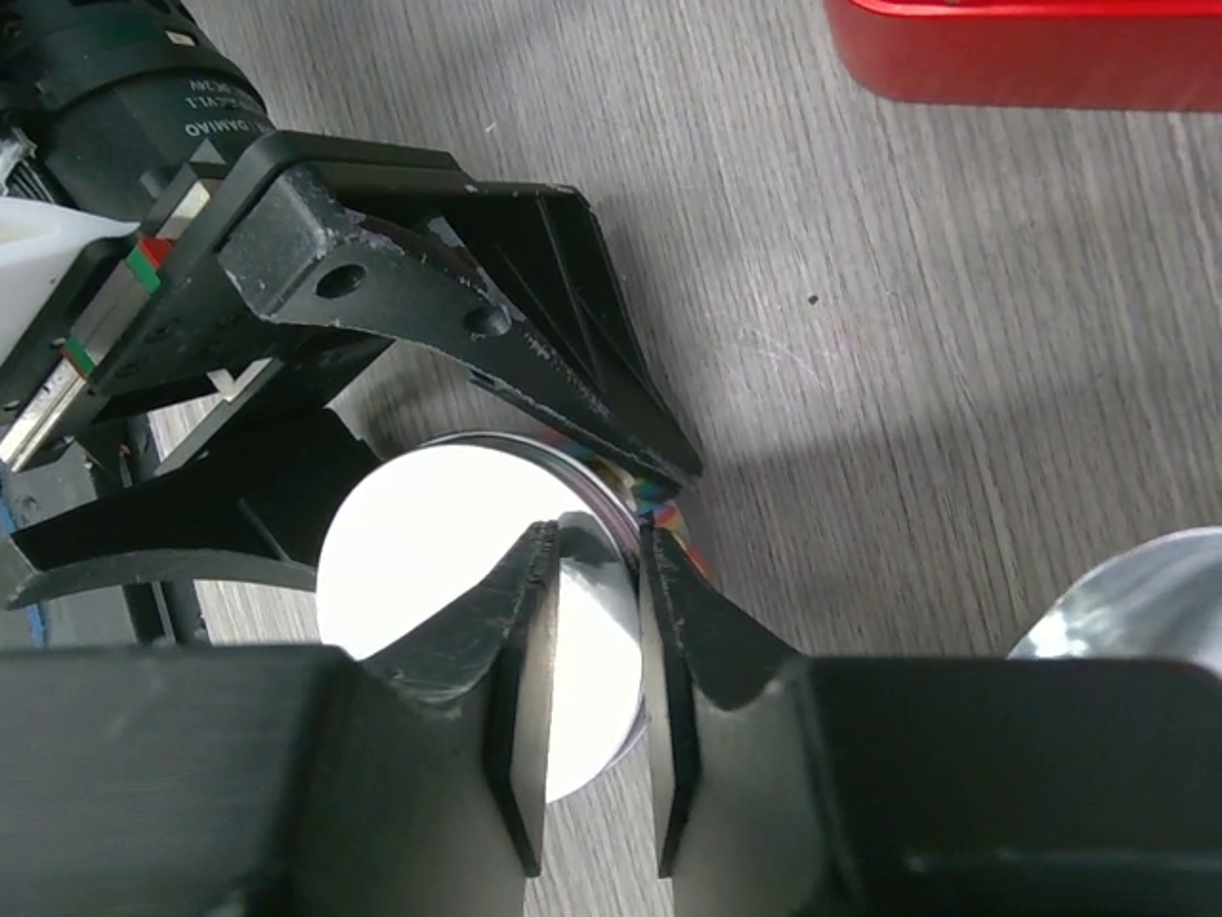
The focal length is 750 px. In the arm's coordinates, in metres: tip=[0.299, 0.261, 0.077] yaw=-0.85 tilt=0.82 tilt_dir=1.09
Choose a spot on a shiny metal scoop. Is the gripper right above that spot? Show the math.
Shiny metal scoop: at (1152, 602)
Where the gripper would land: (599, 548)
Offset right in the image ≈ 0.094 m
Offset up in the image ≈ 0.000 m
Image right, in the arm's axes = (cos(yaw), sin(yaw)) = (cos(-0.85), sin(-0.85)) = (0.660, -0.751)
Image up, in the arm's axes = (-sin(yaw), cos(yaw)) = (0.751, 0.660)
Move = offset right * image right + offset up * image up = 0.094 * (0.660, -0.751) + 0.000 * (0.751, 0.660) = (0.062, -0.071) m
Goal = tip + move = (0.299, 0.261) + (0.062, -0.071) = (0.361, 0.190) m
Distance to move = sqrt(0.062^2 + (-0.071)^2) = 0.094 m
Lined up (within 0.02 m)? 0.094 >= 0.02, so no
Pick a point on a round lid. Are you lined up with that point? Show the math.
Round lid: at (426, 526)
Where the gripper would land: (599, 548)
Offset right in the image ≈ -0.039 m
Offset up in the image ≈ 0.002 m
Image right, in the arm's axes = (cos(yaw), sin(yaw)) = (cos(-0.85), sin(-0.85)) = (0.660, -0.751)
Image up, in the arm's axes = (-sin(yaw), cos(yaw)) = (0.751, 0.660)
Move = offset right * image right + offset up * image up = -0.039 * (0.660, -0.751) + 0.002 * (0.751, 0.660) = (-0.024, 0.031) m
Goal = tip + move = (0.299, 0.261) + (-0.024, 0.031) = (0.275, 0.292) m
Distance to move = sqrt((-0.024)^2 + 0.031^2) = 0.039 m
Lined up (within 0.02 m)? 0.039 >= 0.02, so no
